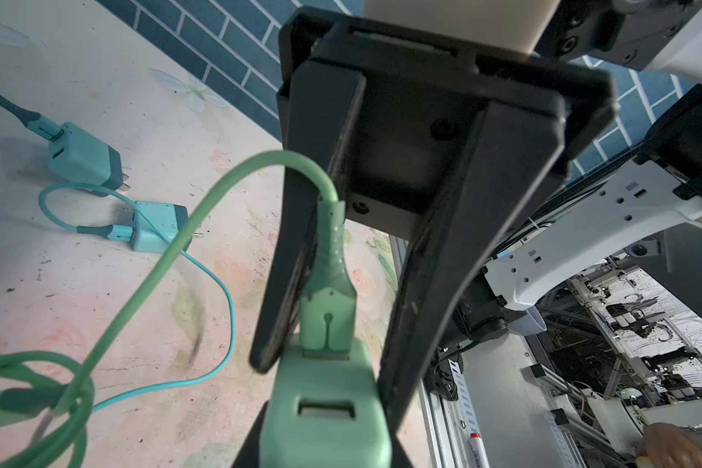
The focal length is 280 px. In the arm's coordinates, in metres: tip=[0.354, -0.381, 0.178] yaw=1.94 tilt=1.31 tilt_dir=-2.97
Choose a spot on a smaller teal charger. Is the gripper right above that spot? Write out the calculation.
Smaller teal charger: pixel (158, 231)
Spot straight below the gripper: (315, 411)
Gap right in the picture ≈ -0.073 m
Gap up in the picture ≈ 0.154 m
Picture right, in the arm's axes = (cos(yaw), sin(yaw)) = (cos(1.94), sin(1.94)) = (-0.361, 0.933)
Picture up, in the arm's axes = (-sin(yaw), cos(yaw)) = (-0.933, -0.361)
Move = gap right * picture right + gap up * picture up = -0.073 * (-0.361, 0.933) + 0.154 * (-0.933, -0.361) = (-0.117, -0.124) m
Target = tip + move = (0.354, -0.381) + (-0.117, -0.124) = (0.237, -0.505) m
Distance to move = sqrt((-0.117)^2 + (-0.124)^2) = 0.170 m
Lined up (within 0.02 m)? 0.170 >= 0.02, so no
